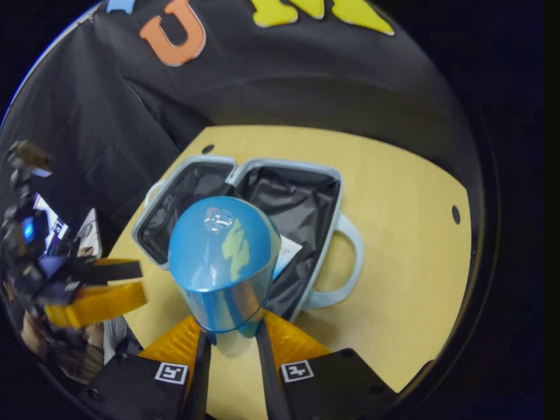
Determine whether the suitcase @ (291, 164) or the spot at pixel (298, 288) is closer to the camera.
The spot at pixel (298, 288)
How far is the spot at pixel (235, 218) from where the picture was taken?
2.7 inches
how far apart the suitcase @ (291, 164) and the loop handle @ (349, 264)
9.2 inches
